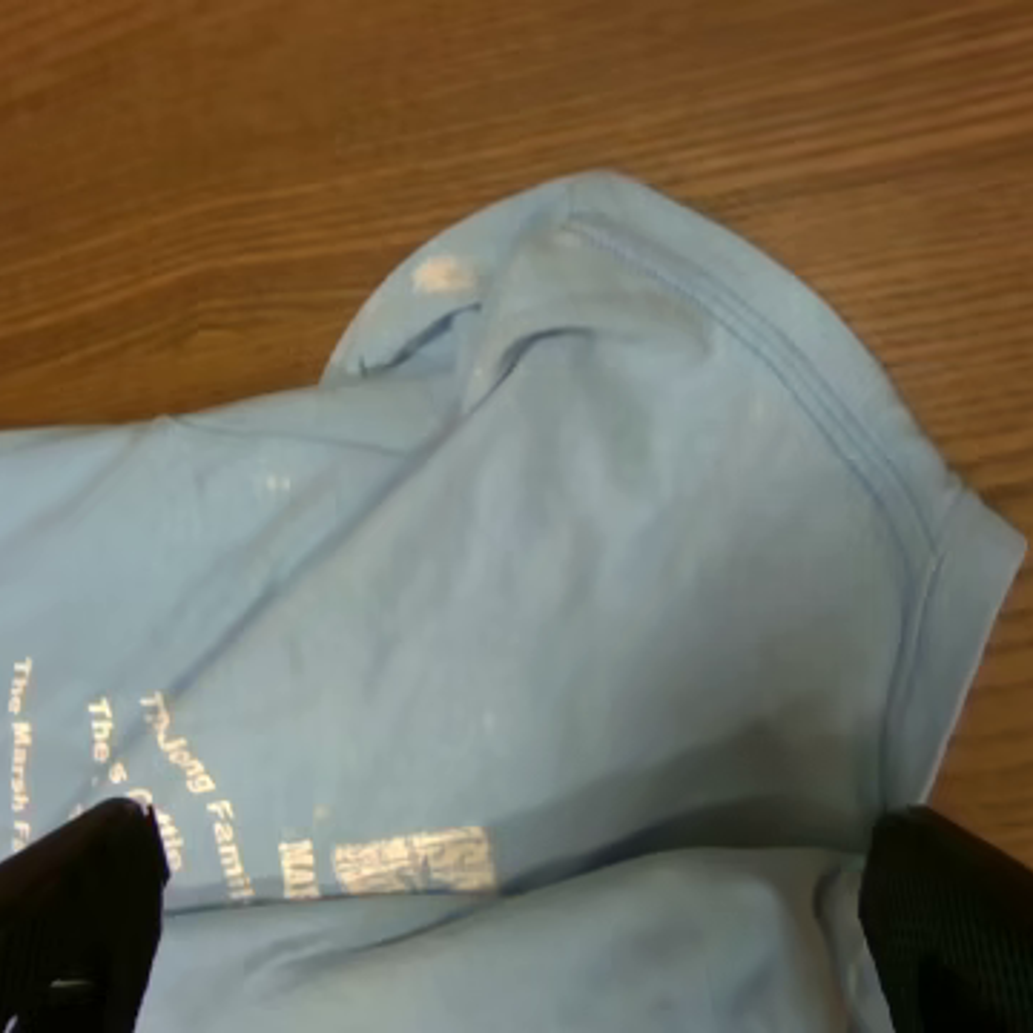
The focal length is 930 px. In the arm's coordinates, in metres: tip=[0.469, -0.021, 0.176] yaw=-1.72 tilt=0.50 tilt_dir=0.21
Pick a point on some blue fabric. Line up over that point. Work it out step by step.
Blue fabric: at (503, 618)
Where the gripper would land: (630, 654)
Error right in the image: about -0.038 m
Error up in the image: about 0.009 m
Image right, in the arm's axes = (cos(yaw), sin(yaw)) = (cos(-1.72), sin(-1.72)) = (-0.149, -0.989)
Image up, in the arm's axes = (-sin(yaw), cos(yaw)) = (0.989, -0.149)
Move = error right * image right + error up * image up = -0.038 * (-0.149, -0.989) + 0.009 * (0.989, -0.149) = (0.015, 0.036) m
Target = tip + move = (0.469, -0.021) + (0.015, 0.036) = (0.484, 0.015) m
Length of the move = sqrt(0.015^2 + 0.036^2) = 0.039 m
Lined up before the move (within 0.02 m)? 0.039 >= 0.02, so no
